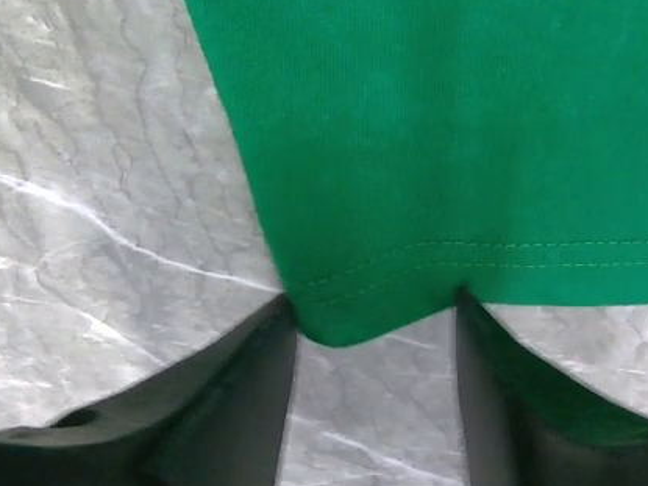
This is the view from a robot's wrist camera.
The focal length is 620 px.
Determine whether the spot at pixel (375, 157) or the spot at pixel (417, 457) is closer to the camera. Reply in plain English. Of the spot at pixel (375, 157) and the spot at pixel (417, 457), the camera is closer to the spot at pixel (375, 157).
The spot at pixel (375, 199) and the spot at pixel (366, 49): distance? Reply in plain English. The direct distance between the spot at pixel (375, 199) and the spot at pixel (366, 49) works out to 3.3 cm.
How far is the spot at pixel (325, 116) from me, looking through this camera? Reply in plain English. In camera coordinates, the spot at pixel (325, 116) has a depth of 11.6 cm.
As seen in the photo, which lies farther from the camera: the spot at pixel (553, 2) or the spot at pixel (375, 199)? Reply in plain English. Of the spot at pixel (553, 2) and the spot at pixel (375, 199), the more remote from the camera is the spot at pixel (375, 199).
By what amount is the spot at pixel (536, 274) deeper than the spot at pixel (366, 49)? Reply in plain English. The distance from the camera to the spot at pixel (536, 274) exceeds that to the spot at pixel (366, 49) by 3.2 cm.
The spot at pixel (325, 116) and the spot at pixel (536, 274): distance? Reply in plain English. The spot at pixel (325, 116) and the spot at pixel (536, 274) are 6.3 cm apart.
